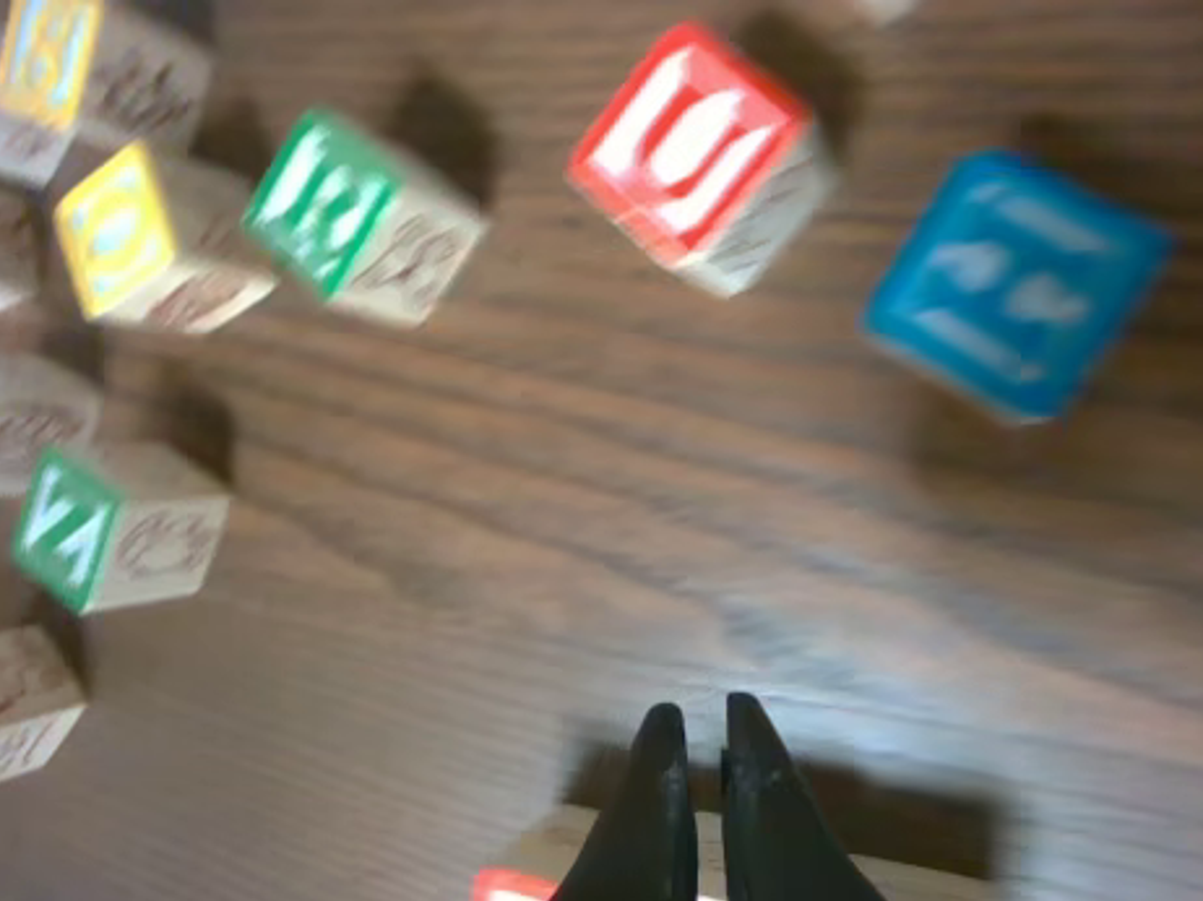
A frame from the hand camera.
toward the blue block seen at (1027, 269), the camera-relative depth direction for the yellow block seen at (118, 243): closer
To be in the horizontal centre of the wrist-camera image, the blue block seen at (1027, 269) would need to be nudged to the left.
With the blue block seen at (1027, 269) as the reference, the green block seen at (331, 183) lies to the left in the picture.
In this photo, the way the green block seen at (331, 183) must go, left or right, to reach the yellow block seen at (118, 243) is left.
